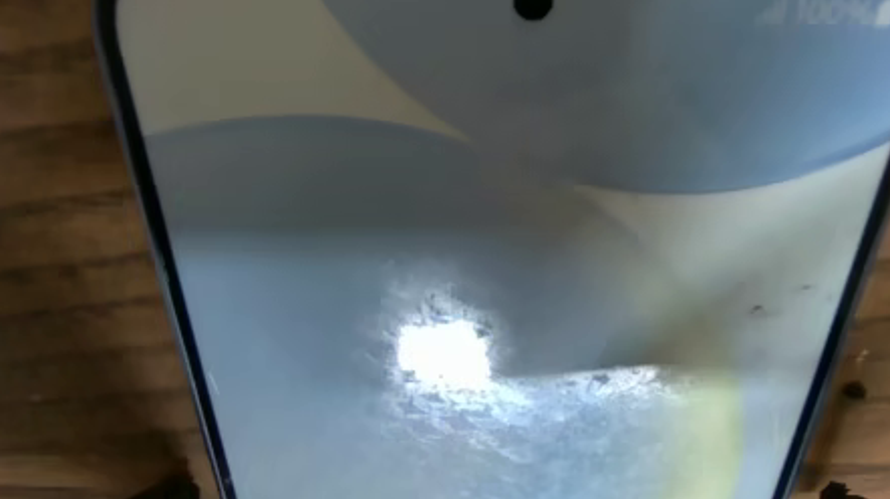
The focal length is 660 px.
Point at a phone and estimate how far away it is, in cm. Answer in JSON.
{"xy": [516, 151], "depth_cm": 6.1}
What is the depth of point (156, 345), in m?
0.08
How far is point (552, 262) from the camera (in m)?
0.07
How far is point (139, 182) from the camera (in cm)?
6.1
